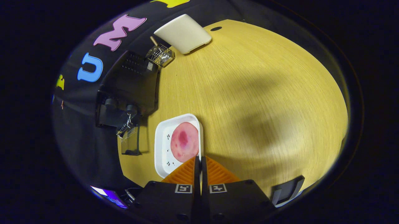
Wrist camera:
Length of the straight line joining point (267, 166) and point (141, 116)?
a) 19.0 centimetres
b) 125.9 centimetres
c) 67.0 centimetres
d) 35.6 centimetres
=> d
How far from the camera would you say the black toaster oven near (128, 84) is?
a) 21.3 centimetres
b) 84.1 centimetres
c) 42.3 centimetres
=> a
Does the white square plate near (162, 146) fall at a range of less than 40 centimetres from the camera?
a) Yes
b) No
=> a
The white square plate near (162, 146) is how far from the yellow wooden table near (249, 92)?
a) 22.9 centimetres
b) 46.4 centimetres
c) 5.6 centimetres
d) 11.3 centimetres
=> a
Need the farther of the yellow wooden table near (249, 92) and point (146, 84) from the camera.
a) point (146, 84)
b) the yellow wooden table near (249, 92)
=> a
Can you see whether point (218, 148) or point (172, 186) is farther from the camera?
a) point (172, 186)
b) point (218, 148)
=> b
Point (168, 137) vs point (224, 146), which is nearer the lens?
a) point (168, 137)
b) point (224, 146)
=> b
